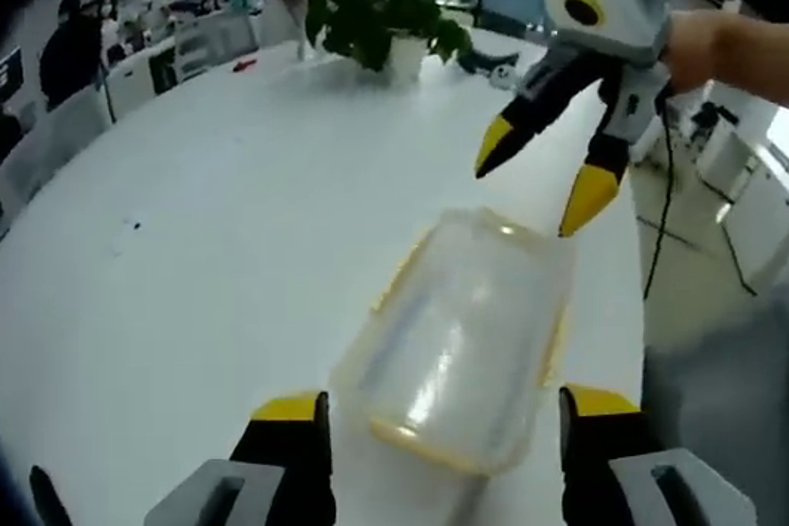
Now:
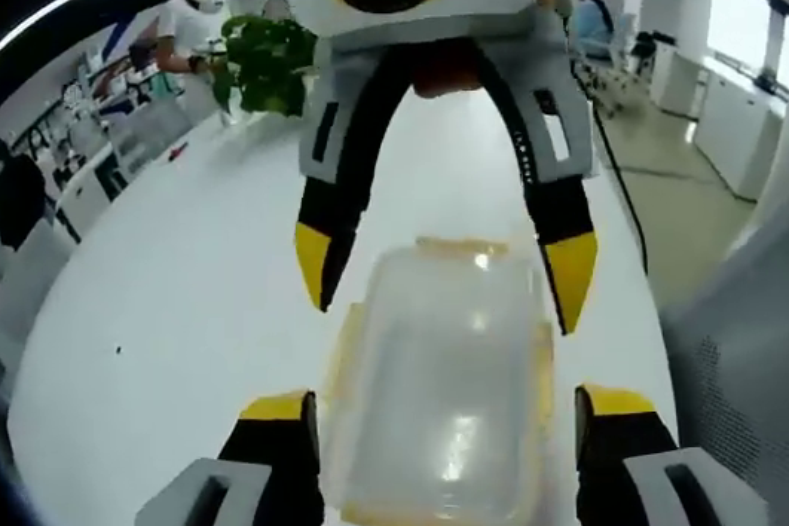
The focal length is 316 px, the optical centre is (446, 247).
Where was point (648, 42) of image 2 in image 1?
[712, 113]
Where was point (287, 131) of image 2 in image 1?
[358, 81]
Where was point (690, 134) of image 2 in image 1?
[721, 214]
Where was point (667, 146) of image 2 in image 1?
[696, 217]
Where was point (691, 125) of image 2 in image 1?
[725, 206]
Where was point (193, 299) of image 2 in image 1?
[242, 197]
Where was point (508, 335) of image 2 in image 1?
[528, 311]
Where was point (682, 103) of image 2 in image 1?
[724, 182]
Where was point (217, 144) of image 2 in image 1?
[285, 72]
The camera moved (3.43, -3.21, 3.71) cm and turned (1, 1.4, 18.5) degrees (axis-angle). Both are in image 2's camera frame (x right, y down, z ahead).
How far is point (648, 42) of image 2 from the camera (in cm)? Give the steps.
In image 1: (712, 113)
Lens distortion: too large to triangulate
Depth ≈ 240.6 cm
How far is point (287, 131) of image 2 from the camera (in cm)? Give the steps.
In image 1: (358, 81)
Lens distortion: too large to triangulate
Depth ≈ 57.2 cm
